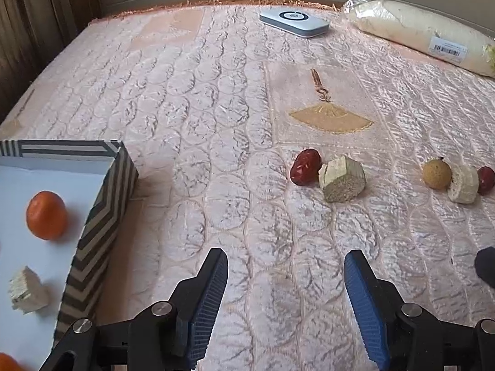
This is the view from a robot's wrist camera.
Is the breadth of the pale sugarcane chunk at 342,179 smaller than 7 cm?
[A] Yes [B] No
A

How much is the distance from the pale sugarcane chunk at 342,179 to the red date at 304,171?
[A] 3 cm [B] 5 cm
A

